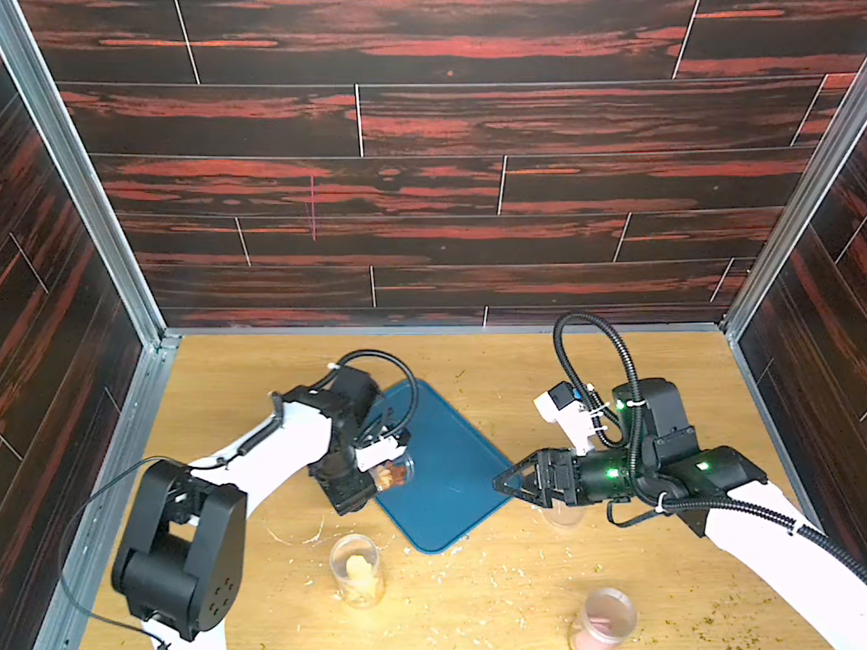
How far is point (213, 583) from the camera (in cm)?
49.5
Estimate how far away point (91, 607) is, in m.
0.883
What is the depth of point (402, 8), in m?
0.785
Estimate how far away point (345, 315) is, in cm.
122.6
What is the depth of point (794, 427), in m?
1.066
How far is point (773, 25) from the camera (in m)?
0.816
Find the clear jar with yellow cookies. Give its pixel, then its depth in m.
(356, 561), 0.862 m
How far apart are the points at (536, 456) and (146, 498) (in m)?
0.402
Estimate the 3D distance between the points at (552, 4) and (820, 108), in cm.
45.3
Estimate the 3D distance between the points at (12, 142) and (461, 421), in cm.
79.5
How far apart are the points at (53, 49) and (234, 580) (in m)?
0.792
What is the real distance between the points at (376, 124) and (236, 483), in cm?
62.1
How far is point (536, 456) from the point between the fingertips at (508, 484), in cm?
9.9
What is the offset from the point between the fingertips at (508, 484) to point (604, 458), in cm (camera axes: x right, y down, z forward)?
9.5, -4.3, -8.3
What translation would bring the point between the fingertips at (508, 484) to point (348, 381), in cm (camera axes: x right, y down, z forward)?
-20.6, -13.1, 1.7
